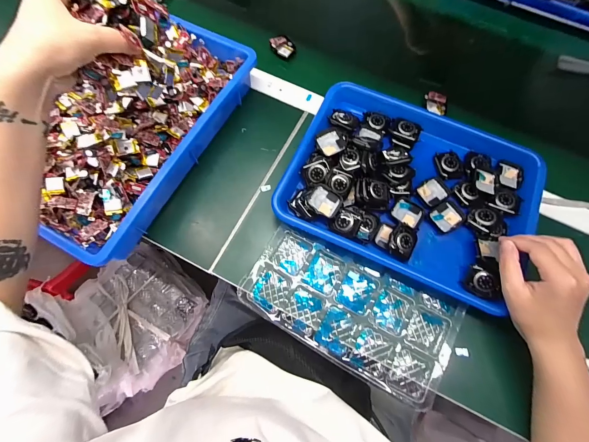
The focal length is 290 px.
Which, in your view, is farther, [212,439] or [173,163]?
[173,163]

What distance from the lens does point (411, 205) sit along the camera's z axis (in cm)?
40.0

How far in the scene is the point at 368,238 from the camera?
0.376 m

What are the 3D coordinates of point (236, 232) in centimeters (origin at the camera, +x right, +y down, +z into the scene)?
(-8.3, 1.6, 40.8)

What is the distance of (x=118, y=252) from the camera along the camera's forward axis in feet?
1.158

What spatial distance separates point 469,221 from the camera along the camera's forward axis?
0.384 meters

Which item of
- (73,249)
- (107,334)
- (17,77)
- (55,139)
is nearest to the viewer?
(17,77)

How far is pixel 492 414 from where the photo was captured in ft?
1.152

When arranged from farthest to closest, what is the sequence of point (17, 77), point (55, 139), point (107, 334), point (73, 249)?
1. point (107, 334)
2. point (55, 139)
3. point (73, 249)
4. point (17, 77)

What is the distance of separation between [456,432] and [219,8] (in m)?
1.654

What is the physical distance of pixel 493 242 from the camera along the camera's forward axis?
370 millimetres

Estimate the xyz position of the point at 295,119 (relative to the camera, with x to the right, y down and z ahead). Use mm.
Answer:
(1, -165, 467)

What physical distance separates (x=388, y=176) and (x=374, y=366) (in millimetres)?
246

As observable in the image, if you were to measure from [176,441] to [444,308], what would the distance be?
1.073 feet

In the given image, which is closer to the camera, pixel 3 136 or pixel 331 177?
pixel 3 136

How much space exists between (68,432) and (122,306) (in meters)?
0.746

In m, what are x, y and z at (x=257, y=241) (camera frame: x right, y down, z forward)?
(-0.054, 0.030, 0.417)

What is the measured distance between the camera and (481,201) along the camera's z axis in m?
0.393

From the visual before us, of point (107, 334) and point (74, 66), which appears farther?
point (107, 334)

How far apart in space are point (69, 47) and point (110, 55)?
4.3 centimetres

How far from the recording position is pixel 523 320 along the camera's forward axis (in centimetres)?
31.8

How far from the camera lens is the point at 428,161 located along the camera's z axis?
0.421m

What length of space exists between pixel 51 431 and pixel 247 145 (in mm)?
376
